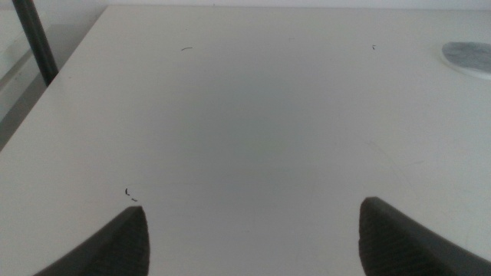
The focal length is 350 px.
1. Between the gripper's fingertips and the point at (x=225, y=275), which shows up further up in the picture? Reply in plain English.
The gripper's fingertips are further up in the picture.
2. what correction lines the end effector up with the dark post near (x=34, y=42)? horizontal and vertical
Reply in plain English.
Slide 23.1 cm to the left and 2.8 cm up.
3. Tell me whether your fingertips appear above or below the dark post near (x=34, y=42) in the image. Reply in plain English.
In the image, the fingertips are below the dark post near (x=34, y=42).
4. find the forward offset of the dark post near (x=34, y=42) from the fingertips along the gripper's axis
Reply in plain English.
Roughly 29.3 cm ahead of the tips.
